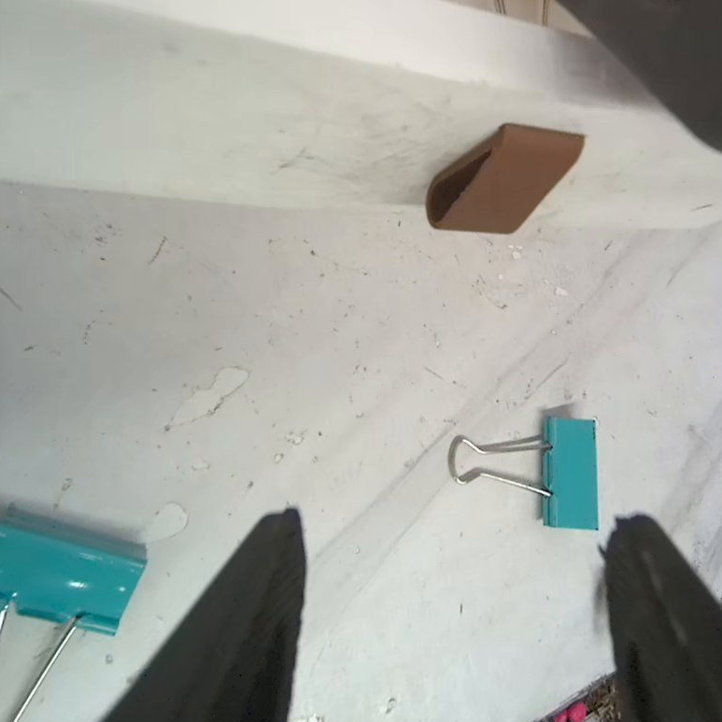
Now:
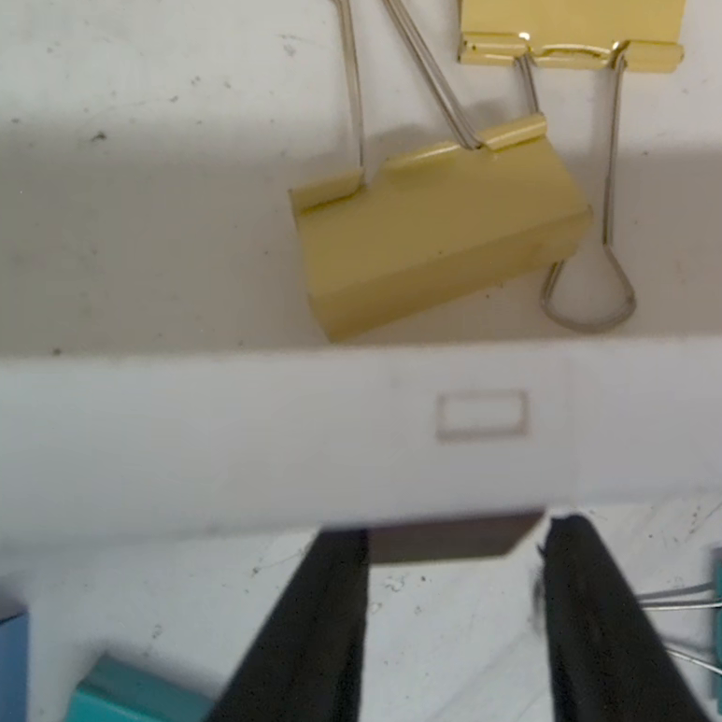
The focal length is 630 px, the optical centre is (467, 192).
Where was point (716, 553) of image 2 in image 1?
[543, 412]
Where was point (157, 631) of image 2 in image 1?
[67, 484]
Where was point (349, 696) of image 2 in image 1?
on the gripper
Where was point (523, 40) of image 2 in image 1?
moved
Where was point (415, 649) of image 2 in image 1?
[313, 491]
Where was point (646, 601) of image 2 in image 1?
[494, 449]
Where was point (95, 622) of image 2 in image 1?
out of view
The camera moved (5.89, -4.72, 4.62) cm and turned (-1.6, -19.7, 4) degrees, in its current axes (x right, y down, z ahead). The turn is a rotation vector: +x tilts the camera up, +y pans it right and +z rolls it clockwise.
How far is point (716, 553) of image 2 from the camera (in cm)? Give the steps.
In image 1: (543, 412)
Lens distortion: small, but non-square pixels can throw off triangulation
Estimated depth ≈ 27.3 cm
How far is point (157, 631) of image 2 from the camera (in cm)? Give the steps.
In image 1: (67, 484)
Lens distortion: small, but non-square pixels can throw off triangulation
Estimated depth ≈ 23.0 cm
